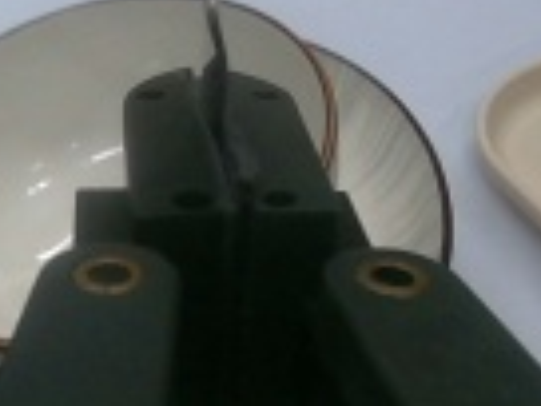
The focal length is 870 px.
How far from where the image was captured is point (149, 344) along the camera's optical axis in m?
0.070

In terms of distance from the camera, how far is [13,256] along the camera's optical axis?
23.3cm

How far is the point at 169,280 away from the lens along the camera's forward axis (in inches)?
3.09

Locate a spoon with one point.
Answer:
[212,9]

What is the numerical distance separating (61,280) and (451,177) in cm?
21.5

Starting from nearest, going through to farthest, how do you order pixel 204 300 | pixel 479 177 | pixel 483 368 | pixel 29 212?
pixel 483 368 → pixel 204 300 → pixel 29 212 → pixel 479 177

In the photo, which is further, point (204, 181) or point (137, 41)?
point (137, 41)

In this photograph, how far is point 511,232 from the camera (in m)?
0.261

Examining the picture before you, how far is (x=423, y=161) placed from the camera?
24.2 cm

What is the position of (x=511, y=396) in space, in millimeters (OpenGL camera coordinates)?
(17, -14, -67)

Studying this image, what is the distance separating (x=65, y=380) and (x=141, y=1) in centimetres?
18.9

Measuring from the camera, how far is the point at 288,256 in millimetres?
90

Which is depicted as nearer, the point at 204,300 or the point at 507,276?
the point at 204,300

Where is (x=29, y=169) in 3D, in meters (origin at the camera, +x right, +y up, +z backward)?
(-0.070, 0.010, -0.242)

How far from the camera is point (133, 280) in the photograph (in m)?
0.078

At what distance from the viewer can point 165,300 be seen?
76mm

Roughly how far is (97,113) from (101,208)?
0.157m
